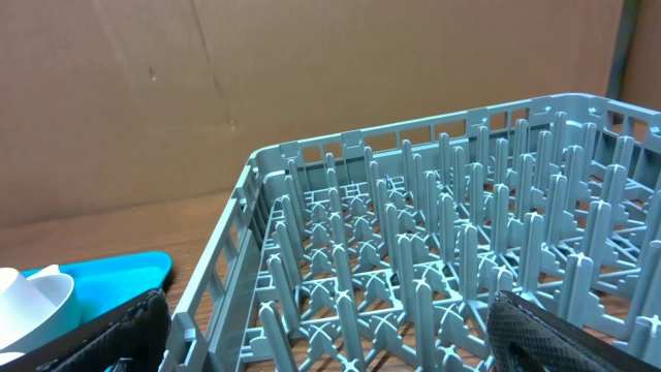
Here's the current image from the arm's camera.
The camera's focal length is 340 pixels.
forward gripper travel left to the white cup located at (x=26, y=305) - 18 cm.
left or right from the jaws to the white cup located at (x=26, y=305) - Left.
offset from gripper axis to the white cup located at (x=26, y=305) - Left: 30 cm; down: 18 cm.
